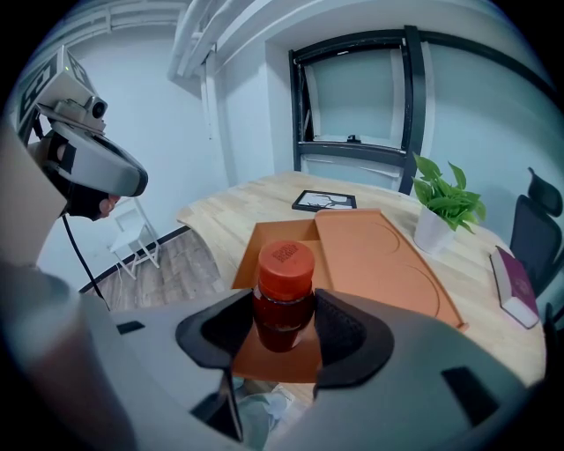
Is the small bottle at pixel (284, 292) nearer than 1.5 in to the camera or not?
Nope
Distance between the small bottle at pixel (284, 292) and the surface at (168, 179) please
71.0 in
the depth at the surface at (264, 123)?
35.4 in
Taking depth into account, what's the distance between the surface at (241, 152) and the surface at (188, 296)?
57.2 in
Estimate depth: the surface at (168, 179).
46.7 in
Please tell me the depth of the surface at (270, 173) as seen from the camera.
43.6 in
